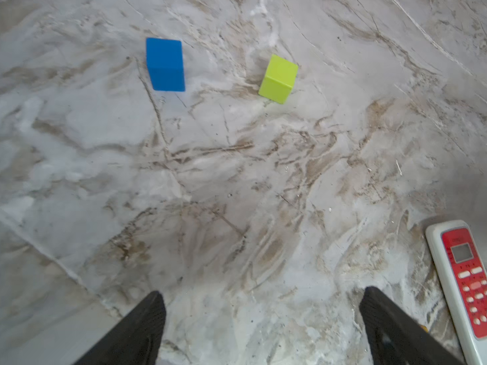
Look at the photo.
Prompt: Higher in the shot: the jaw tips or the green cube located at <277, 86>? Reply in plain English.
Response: The green cube located at <277, 86> is higher in the shot.

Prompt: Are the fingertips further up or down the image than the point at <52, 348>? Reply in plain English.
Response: In the image, the fingertips appear further up.

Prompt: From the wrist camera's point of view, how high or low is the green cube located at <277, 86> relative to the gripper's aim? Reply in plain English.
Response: 61 millimetres up in the tool frame.

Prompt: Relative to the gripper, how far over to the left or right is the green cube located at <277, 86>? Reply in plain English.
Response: About 18 millimetres right.

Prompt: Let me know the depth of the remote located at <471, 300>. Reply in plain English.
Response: Maybe 223 millimetres.

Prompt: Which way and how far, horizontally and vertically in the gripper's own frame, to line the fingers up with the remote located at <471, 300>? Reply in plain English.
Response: It's 211 millimetres right and 116 millimetres down.

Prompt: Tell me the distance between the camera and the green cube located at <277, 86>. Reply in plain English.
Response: I'd say 228 millimetres.

